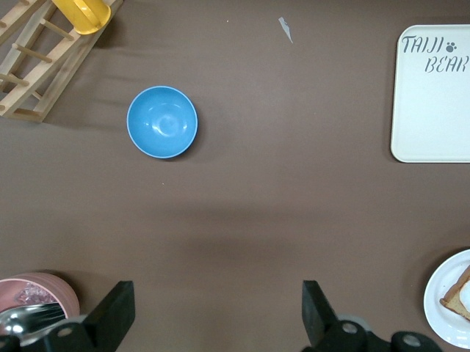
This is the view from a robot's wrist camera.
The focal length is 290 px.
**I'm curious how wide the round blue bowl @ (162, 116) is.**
13.2 centimetres

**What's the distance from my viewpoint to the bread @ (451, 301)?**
58.9 centimetres

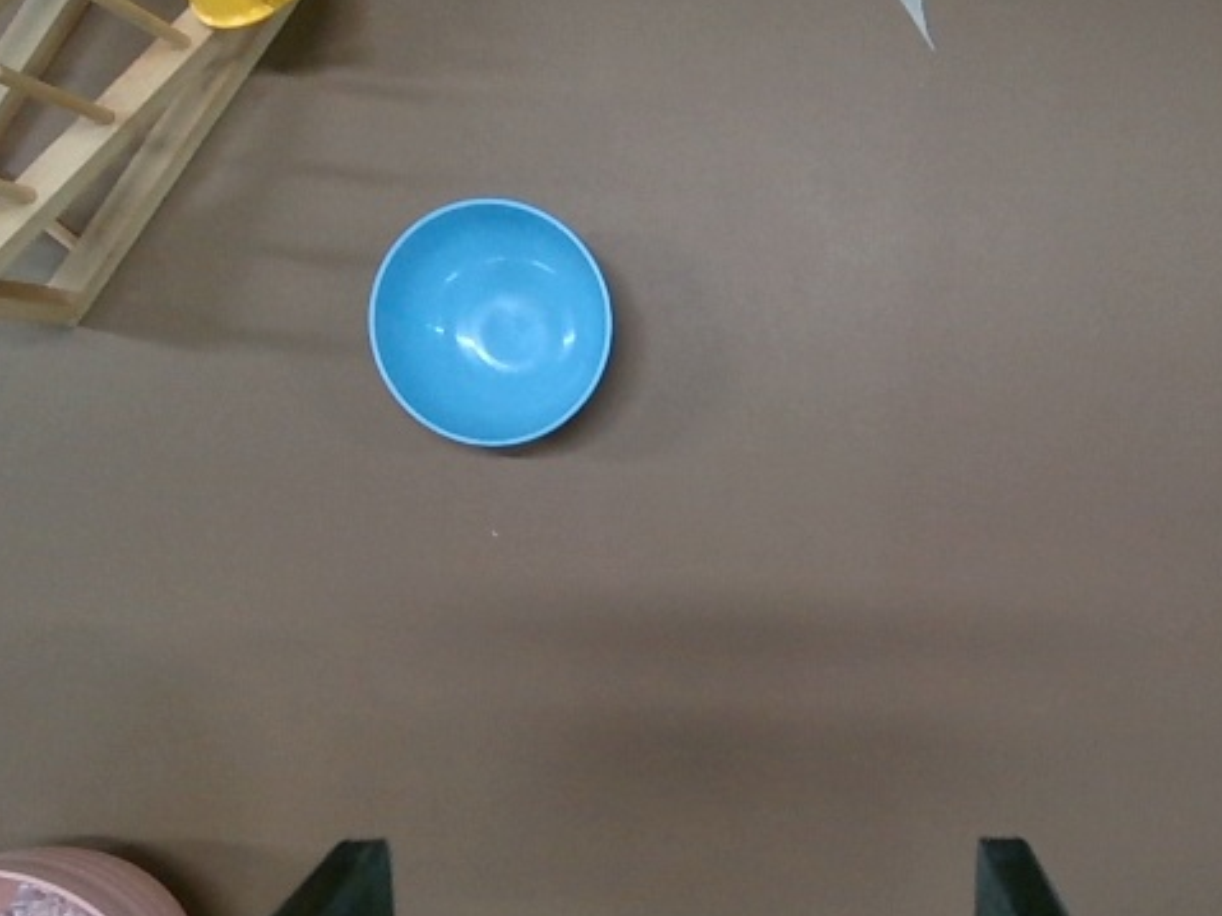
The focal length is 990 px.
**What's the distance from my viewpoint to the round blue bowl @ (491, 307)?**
57.8 centimetres

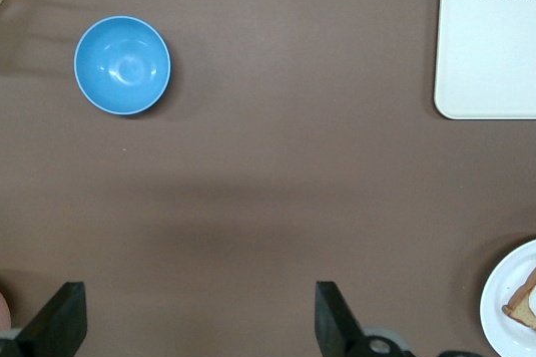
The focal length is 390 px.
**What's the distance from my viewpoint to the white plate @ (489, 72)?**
57.2 centimetres

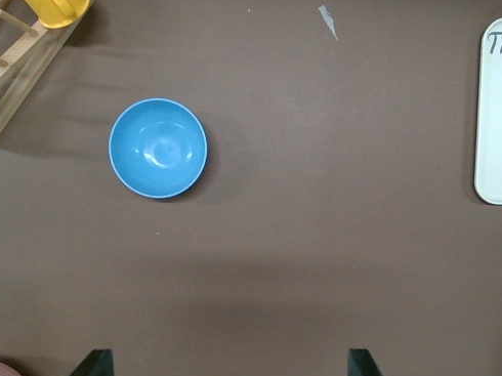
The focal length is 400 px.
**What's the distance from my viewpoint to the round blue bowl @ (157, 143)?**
57.5 centimetres

